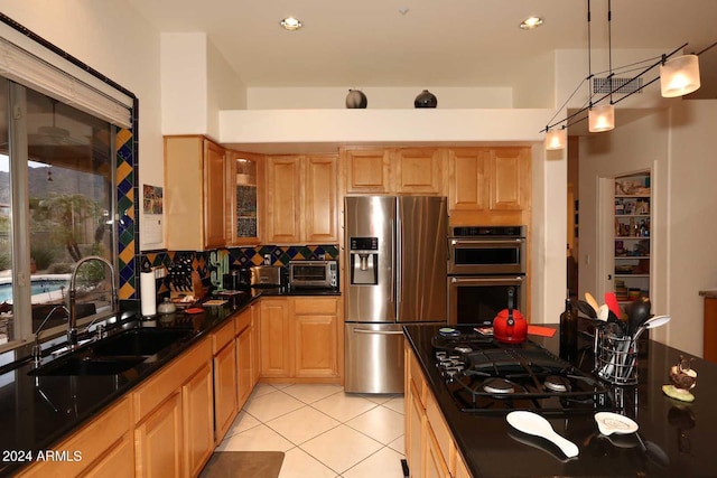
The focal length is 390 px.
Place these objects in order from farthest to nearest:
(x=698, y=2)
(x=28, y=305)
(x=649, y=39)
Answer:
1. (x=649, y=39)
2. (x=698, y=2)
3. (x=28, y=305)

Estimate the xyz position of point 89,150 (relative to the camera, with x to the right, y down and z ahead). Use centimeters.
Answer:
(-162, -53, 237)

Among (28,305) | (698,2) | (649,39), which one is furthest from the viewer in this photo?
(649,39)

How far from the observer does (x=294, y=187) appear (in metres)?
3.86

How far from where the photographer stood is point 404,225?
11.0 feet

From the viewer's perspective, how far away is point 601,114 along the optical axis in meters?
1.91

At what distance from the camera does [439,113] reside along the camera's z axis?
3330mm

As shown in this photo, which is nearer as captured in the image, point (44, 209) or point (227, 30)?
point (44, 209)

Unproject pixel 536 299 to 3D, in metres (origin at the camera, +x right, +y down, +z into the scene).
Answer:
(1.57, 0.53, 3.47)

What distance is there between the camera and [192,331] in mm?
2201

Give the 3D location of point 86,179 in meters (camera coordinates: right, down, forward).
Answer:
(-1.62, -0.35, 2.35)

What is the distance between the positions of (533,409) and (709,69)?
4282 mm

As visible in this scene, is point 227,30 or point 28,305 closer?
point 28,305

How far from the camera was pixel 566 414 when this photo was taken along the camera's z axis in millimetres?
1169

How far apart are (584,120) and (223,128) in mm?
3204

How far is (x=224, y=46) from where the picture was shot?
3.10 metres

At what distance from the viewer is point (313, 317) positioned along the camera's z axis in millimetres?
3600

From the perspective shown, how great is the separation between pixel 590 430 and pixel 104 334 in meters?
2.29

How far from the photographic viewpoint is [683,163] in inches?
135

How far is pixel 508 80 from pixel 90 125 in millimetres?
3495

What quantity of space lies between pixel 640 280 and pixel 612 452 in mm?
4999

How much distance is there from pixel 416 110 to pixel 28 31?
2.53 m

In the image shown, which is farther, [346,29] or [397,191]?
[397,191]
